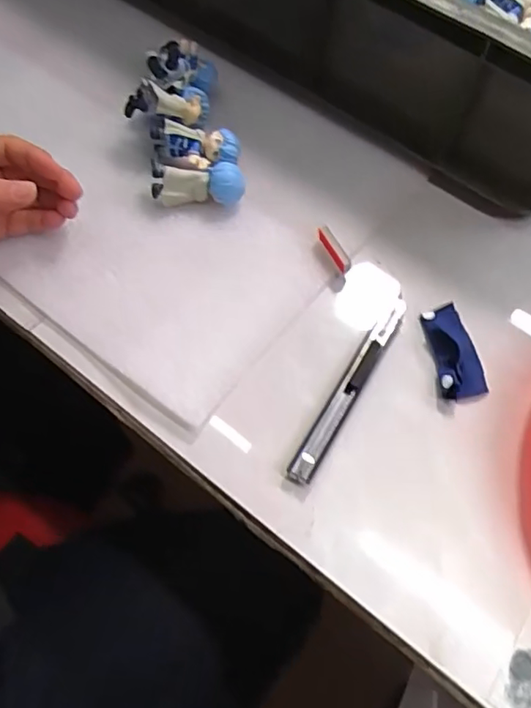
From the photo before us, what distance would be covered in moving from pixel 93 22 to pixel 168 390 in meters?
0.377

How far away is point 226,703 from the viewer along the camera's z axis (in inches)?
21.56

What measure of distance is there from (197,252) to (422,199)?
168mm

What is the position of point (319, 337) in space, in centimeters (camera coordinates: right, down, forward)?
(3.4, -1.0, 37.1)

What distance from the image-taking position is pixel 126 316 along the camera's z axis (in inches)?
14.70

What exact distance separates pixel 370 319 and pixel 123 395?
0.160 m

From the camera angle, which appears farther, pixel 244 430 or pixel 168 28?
pixel 168 28

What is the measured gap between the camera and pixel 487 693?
0.286m

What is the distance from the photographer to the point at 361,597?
30.6cm

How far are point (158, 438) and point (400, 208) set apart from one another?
23.1cm

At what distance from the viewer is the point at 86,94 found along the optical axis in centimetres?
46.5

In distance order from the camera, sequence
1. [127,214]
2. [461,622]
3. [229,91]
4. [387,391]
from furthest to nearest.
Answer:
1. [229,91]
2. [127,214]
3. [387,391]
4. [461,622]

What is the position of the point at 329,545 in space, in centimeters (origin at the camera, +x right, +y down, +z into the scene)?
(3.4, 10.1, 31.6)

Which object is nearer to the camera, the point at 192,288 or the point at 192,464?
the point at 192,464

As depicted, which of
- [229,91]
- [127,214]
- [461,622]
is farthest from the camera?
[229,91]

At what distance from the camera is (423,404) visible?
1.168 ft

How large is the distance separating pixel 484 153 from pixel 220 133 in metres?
0.186

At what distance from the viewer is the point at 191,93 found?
0.427 metres

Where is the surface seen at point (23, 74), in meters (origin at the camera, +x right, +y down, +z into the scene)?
(-0.196, -0.226, 0.468)

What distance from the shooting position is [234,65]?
483 mm

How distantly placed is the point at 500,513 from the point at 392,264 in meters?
0.172

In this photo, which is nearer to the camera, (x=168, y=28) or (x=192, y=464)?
(x=192, y=464)

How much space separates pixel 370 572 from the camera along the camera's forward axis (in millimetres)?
311
